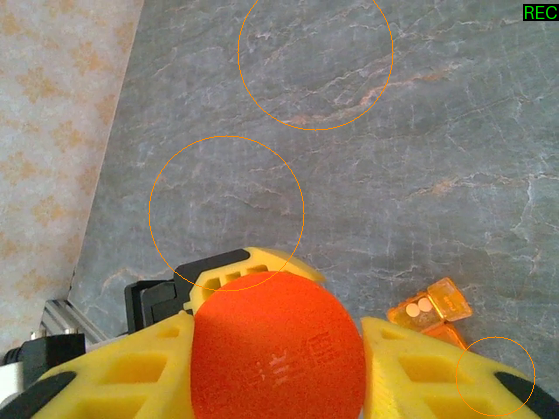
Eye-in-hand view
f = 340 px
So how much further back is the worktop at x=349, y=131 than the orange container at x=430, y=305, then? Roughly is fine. by 64mm
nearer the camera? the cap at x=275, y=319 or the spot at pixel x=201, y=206 That would be the cap at x=275, y=319.
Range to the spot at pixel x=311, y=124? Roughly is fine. Close to 367mm.
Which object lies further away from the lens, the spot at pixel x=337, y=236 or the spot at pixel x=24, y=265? The spot at pixel x=24, y=265, it's more distant.
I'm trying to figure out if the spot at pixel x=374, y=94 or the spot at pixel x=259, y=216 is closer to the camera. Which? Going with the spot at pixel x=374, y=94.
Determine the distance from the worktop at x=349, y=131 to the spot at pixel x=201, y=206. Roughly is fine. Looks like 218mm.
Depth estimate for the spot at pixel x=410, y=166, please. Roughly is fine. Around 305mm.
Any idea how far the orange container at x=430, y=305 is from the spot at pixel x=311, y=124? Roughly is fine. Straight line: 212mm.
